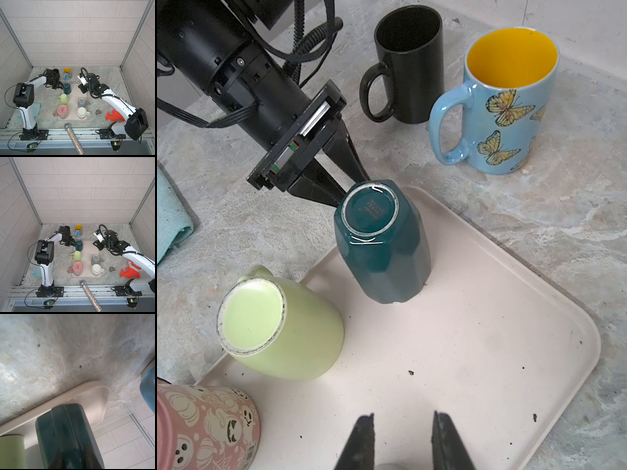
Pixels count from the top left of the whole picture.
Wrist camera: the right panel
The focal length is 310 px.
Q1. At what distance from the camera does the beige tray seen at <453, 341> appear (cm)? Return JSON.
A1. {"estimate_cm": 29.7}

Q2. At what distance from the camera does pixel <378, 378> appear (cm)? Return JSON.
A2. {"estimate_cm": 29.6}

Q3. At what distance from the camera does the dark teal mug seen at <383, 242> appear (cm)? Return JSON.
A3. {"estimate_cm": 24.8}

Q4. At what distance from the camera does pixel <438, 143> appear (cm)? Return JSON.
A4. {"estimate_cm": 33.7}

